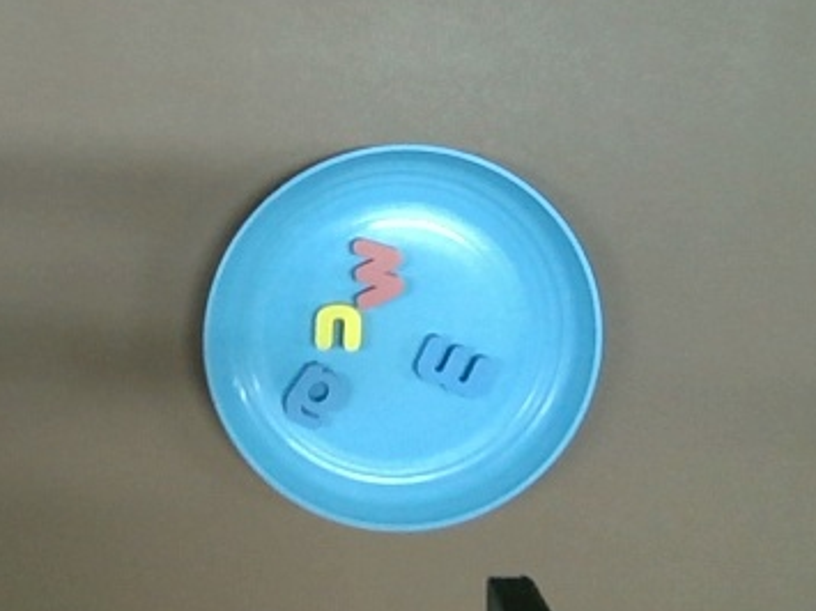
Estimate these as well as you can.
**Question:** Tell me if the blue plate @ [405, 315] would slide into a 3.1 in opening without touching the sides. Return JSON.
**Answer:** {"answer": false}

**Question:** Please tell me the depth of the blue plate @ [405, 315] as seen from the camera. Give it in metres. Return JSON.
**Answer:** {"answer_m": 0.458}

